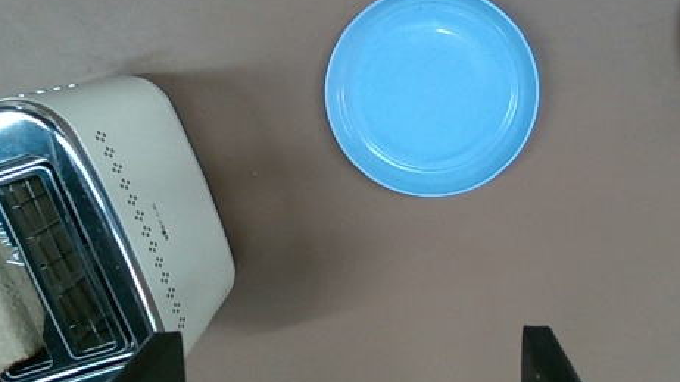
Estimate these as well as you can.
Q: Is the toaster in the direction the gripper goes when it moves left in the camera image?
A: yes
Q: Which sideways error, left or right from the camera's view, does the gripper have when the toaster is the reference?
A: right
